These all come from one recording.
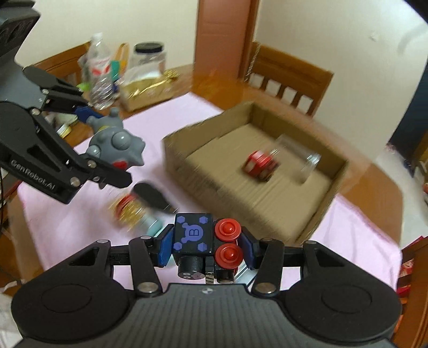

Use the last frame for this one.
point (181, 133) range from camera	326 millimeters.
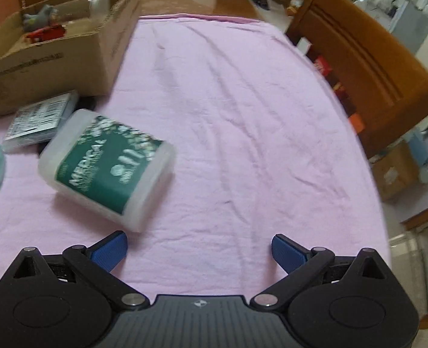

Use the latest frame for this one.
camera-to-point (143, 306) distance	53 millimeters.
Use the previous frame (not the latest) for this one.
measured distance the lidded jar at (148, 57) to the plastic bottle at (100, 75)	159 millimeters.
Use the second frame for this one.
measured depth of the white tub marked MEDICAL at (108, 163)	127 millimeters.
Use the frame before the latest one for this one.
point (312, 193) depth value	343 millimeters.
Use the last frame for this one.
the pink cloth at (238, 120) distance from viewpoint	211 millimeters.
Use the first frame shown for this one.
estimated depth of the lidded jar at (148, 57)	497 millimeters.
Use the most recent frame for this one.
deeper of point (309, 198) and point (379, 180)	Point (379, 180).
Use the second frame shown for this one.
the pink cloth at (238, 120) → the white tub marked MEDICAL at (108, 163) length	129 millimeters.
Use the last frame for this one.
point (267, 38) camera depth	316 millimeters.
